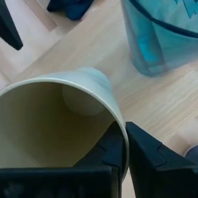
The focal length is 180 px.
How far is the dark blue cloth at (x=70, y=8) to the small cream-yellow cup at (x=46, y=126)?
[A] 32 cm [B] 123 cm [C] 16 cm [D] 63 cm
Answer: A
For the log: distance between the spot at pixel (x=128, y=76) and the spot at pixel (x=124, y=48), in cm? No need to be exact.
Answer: 4 cm
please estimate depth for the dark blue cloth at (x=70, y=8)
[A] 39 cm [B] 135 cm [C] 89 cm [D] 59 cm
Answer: A
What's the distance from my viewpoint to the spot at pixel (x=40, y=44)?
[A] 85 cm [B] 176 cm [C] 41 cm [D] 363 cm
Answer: C
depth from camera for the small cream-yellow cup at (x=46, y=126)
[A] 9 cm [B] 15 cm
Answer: B
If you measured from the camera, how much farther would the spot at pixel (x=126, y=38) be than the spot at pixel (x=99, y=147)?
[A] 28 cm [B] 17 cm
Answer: B
